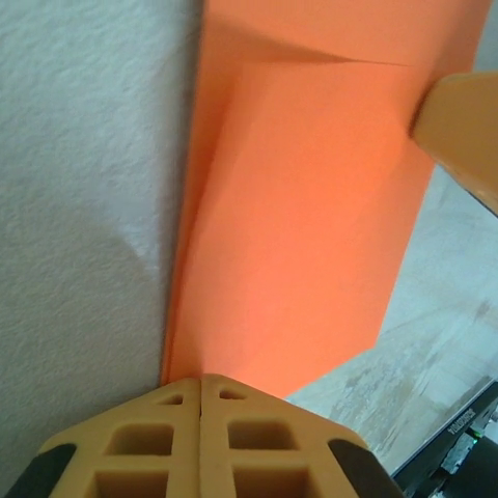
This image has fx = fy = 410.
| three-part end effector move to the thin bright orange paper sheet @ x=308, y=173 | right: 0.024 meters, up: 0.047 meters and forward: 0.018 meters |
